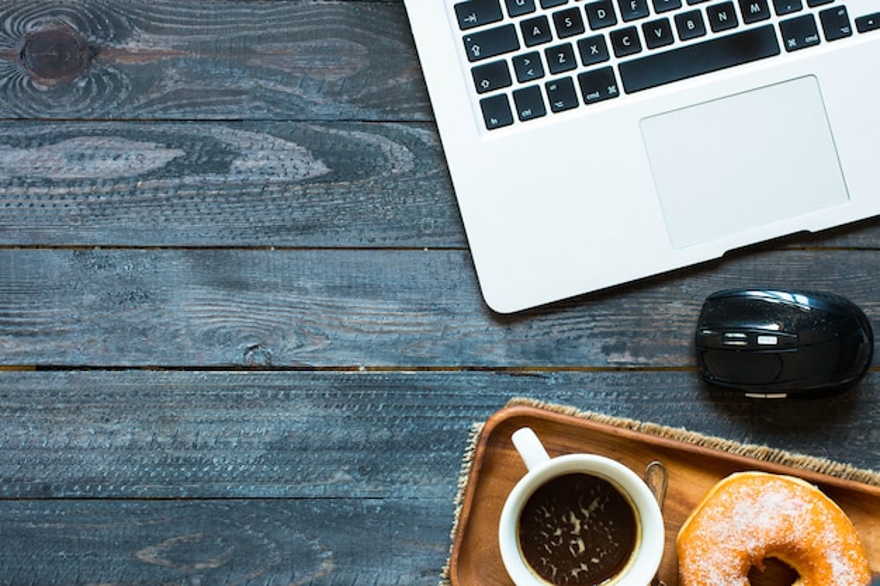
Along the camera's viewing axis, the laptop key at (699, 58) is 34.0 in out.
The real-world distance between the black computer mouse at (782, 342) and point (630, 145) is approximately 5.6 in.
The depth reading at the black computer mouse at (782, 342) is 33.4 in.
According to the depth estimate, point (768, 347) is 33.4 in from the camera.
